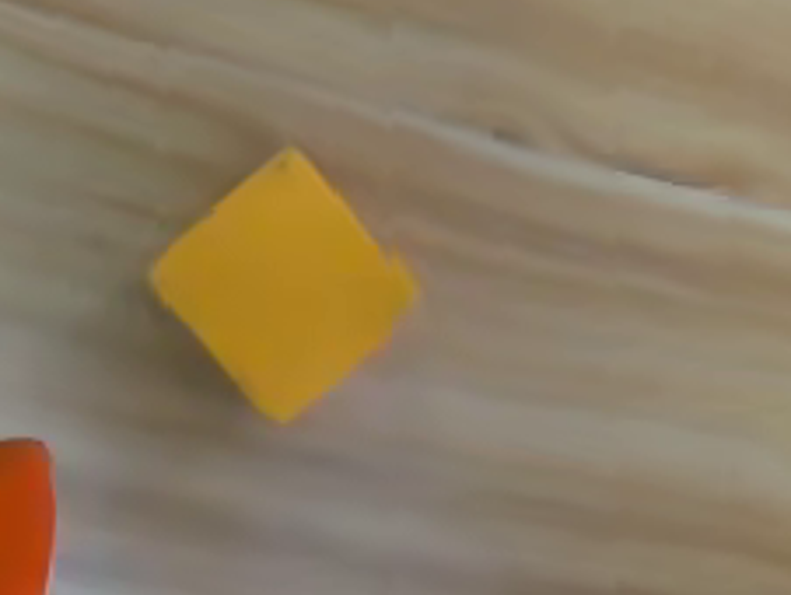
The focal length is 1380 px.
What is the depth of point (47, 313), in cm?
29.4
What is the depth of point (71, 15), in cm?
28.8
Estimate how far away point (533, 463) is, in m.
0.32
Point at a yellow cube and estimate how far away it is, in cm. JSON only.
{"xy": [278, 281], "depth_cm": 26.2}
